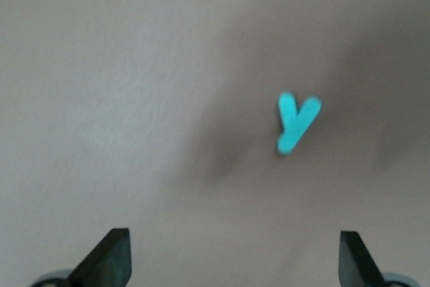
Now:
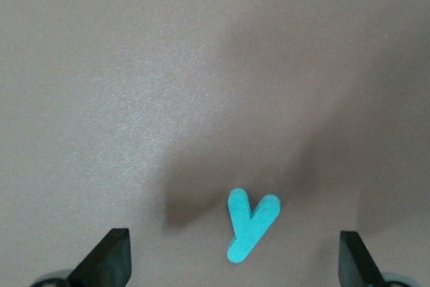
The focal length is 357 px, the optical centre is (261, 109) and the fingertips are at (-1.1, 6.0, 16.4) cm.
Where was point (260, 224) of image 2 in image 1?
[305, 119]
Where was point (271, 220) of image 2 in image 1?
[314, 114]
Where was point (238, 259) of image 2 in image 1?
[287, 149]
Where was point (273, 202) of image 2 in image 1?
[315, 101]
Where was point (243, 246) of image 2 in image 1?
[291, 138]
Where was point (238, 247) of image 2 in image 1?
[287, 140]
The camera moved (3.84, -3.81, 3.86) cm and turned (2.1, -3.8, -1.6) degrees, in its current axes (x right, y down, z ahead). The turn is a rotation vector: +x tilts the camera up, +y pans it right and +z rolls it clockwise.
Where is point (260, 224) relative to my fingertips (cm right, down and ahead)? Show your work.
Same point in image 1: (305, 119)
Lens distortion: small
Without the rotation = (305, 119) rotated by (-2.1, 3.8, 1.6) degrees = (329, 134)
Parallax in y = 134 - 224 = -90 px
Pixels from centre = 134 - 109 = 25 px
Depth = (focal length · move down - pixels from centre · move ahead) / parallax = (357 · (-3.81) - 25 · 3.86) / (-90) = (-1360.17 - 96.5) / (-90) = -1456.67 / (-90) = 16.2 cm
Right of the camera = (x - centre x) · depth / focal length = (260 - 261) · 16.2 / 357 = 0.0 cm
Down from the camera = (y - centre y) · depth / focal length = (224 - 109) · 16.2 / 357 = 5.2 cm
Offset = (right, down, depth) - fingertips = (0.0, 5.2, 16.2) - (-1.1, 6.0, 16.4) = (1.1, -0.8, -0.2) cm
Is that point where the fingertips would close? yes
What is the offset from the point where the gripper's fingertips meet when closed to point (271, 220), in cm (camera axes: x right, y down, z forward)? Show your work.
Same point in image 1: (314, 114)
Lens distortion: small
Without the rotation = (314, 114) rotated by (-2.1, 3.8, 1.6) degrees = (338, 129)
Parallax in y = 129 - 220 = -91 px
Pixels from centre = 129 - 109 = 20 px
Depth = (focal length · move down - pixels from centre · move ahead) / parallax = (357 · (-3.81) - 20 · 3.86) / (-91) = (-1360.17 - 77.2) / (-91) = -1437.37 / (-91) = 15.8 cm
Right of the camera = (x - centre x) · depth / focal length = (271 - 261) · 15.8 / 357 = 0.4 cm
Down from the camera = (y - centre y) · depth / focal length = (220 - 109) · 15.8 / 357 = 4.9 cm
Offset = (right, down, depth) - fingertips = (0.4, 4.9, 15.8) - (-1.1, 6.0, 16.4) = (1.5, -1.1, -0.6) cm
Is that point where the fingertips would close? maybe
